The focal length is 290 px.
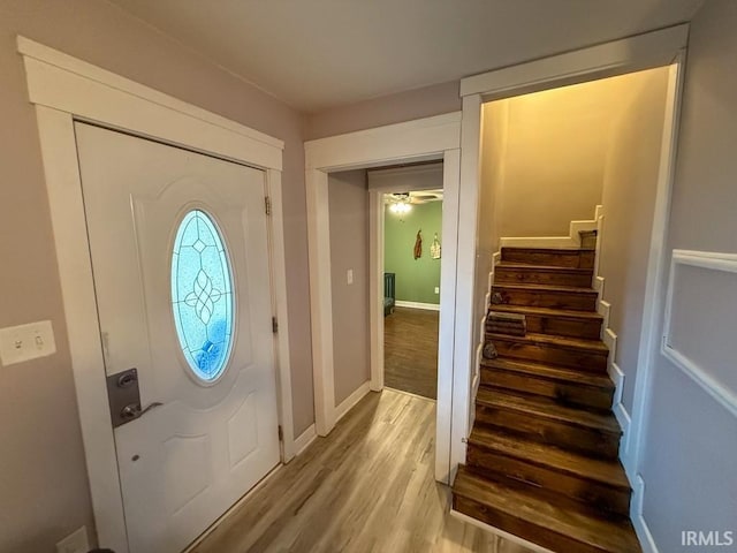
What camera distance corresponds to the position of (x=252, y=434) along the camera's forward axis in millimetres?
1799

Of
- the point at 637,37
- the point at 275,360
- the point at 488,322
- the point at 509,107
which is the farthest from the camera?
the point at 509,107

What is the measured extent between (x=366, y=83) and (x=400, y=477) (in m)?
2.45

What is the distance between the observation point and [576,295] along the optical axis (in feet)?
8.18

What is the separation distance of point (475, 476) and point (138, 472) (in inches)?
68.7

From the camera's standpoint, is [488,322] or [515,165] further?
[515,165]

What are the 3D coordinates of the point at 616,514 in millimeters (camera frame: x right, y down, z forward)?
(1274, 1221, 1493)

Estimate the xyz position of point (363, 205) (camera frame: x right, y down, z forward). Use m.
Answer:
(-0.05, -0.67, 2.73)

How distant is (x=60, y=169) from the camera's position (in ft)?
3.20

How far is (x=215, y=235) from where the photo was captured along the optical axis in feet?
4.95

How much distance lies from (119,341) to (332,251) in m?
1.45

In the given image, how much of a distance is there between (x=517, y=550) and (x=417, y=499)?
0.55 meters

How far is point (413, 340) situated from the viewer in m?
4.55

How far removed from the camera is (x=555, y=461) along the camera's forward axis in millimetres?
1642

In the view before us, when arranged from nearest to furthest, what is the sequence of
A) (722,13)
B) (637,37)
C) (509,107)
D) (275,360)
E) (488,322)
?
(722,13) < (637,37) < (275,360) < (488,322) < (509,107)

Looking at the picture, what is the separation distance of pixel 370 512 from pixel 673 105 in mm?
2509

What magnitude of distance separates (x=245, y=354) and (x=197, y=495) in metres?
0.72

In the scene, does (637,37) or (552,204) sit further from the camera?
(552,204)

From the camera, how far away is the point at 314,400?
2.30 metres

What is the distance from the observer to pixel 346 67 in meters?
1.47

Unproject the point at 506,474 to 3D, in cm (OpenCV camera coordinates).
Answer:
(82, 117, 173)

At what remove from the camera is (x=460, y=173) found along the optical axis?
1.61 metres

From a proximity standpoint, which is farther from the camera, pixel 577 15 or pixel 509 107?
pixel 509 107
